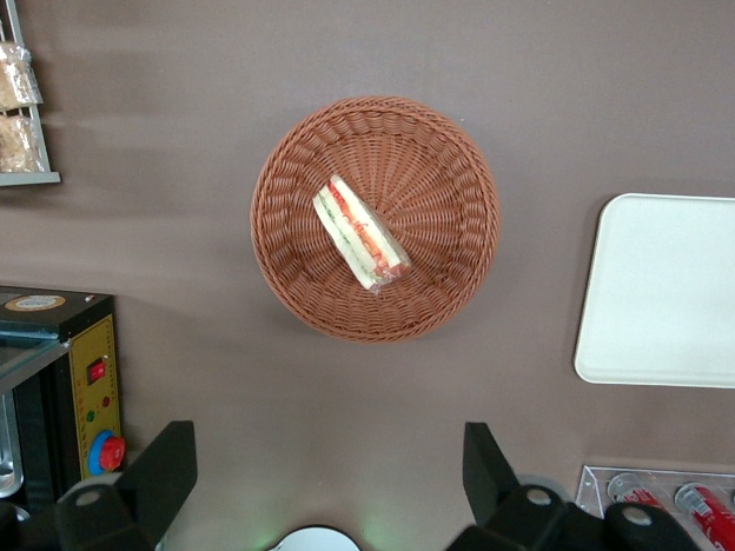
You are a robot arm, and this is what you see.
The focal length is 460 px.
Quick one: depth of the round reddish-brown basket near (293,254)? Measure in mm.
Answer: 589 mm.
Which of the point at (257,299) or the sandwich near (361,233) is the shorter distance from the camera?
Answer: The sandwich near (361,233).
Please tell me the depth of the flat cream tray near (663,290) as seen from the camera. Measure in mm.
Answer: 614 mm.
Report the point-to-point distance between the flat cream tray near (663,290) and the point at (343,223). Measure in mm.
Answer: 446 mm.
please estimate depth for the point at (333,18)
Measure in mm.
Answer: 533 mm.
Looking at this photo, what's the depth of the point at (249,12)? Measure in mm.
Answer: 532 mm.
